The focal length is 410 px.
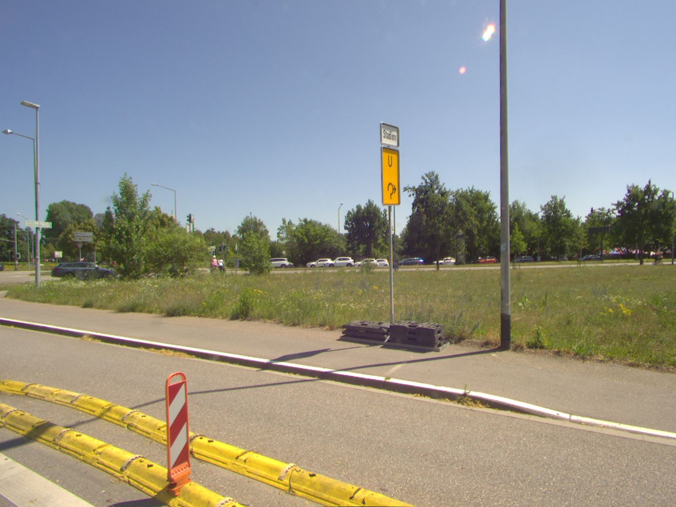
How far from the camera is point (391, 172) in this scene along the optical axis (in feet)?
22.9

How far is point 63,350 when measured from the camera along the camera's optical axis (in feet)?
25.3

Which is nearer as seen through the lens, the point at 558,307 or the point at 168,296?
the point at 558,307

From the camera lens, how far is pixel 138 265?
25165 millimetres

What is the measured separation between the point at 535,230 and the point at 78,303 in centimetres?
7903

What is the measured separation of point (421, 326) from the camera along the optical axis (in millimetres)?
6560

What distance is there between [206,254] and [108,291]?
40.9ft

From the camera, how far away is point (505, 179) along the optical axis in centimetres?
626

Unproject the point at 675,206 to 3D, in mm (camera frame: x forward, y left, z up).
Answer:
(49631, -42413, 5684)

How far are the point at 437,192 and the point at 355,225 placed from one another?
25972mm

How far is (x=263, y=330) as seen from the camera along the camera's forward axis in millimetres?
8471

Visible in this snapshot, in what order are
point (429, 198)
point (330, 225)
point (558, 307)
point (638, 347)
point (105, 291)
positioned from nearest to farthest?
point (638, 347) < point (558, 307) < point (105, 291) < point (429, 198) < point (330, 225)

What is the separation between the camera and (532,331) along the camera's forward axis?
711cm

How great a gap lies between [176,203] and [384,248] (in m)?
39.5

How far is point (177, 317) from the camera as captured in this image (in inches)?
416

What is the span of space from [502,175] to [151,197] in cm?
2464

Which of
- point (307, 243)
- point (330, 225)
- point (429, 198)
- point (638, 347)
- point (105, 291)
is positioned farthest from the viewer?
point (330, 225)

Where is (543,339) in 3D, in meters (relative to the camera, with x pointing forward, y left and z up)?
(6.23, -3.19, -1.29)

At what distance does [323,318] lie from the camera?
8704 mm

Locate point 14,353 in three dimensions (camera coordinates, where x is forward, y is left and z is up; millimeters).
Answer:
(7475, 5537, -1658)

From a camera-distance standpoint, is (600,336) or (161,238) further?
(161,238)

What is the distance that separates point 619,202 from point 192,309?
195 ft

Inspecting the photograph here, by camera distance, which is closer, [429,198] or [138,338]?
[138,338]
